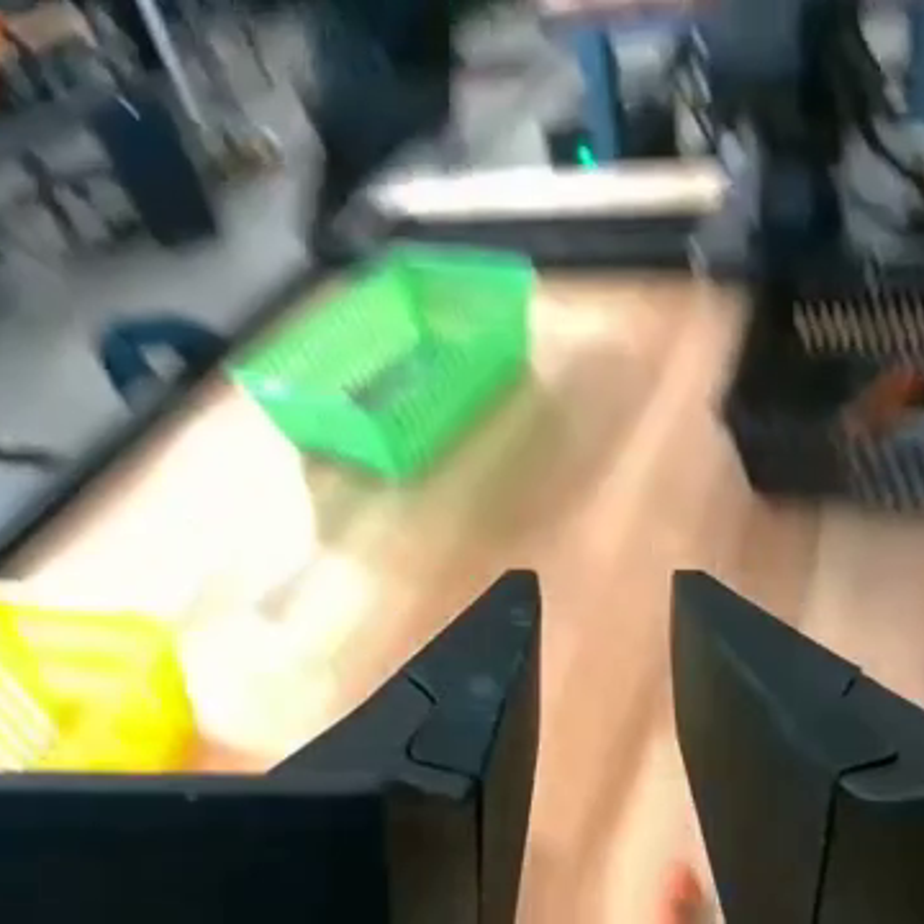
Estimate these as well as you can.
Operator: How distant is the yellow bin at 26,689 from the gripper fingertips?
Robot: 34.1 cm
